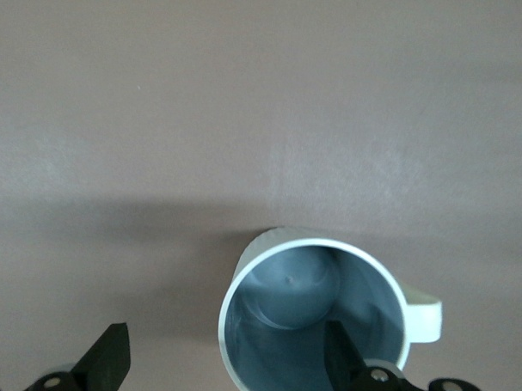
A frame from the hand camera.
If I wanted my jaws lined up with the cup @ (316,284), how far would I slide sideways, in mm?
Just about 58 mm to the right.
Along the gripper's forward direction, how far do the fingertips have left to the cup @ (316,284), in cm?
That'd be 6.5 cm.
